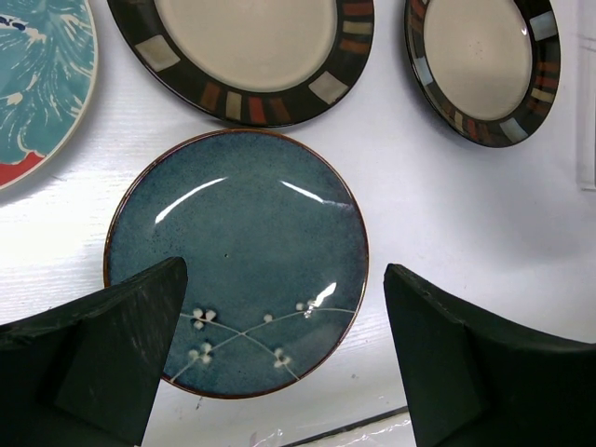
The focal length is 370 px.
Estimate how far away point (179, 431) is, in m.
0.29
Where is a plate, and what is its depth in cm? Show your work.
Pixel: (262, 219)
Edges: (172, 149), (310, 370)
Size in pixels = sqrt((310 - 172)**2 + (370 - 149)**2) = 261 px
Physical size ~ 21.1 cm
Distance from the camera = focal length * physical size / size in pixels = 370 * 21.1 / 261 = 29.9 cm
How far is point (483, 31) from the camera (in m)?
0.40
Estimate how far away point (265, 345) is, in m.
0.31
